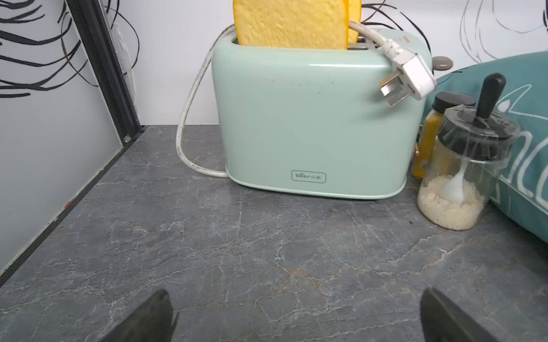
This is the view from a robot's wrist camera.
(1) How far does the point at 300,12 lie from the point of view of this shot?
Solution: Its depth is about 22.5 cm.
(2) Which is the more distant of the point at 377,9 and the point at 270,273?
Solution: The point at 377,9, I'd say.
(3) the point at 505,244 vs the point at 495,99, which is further away
Solution: The point at 505,244 is deeper.
(4) What depth does the camera see the point at 314,267 at?
Solution: It's about 25.2 cm away.
(5) Camera distance of the point at 363,110?
Solution: 23.6 cm or so.
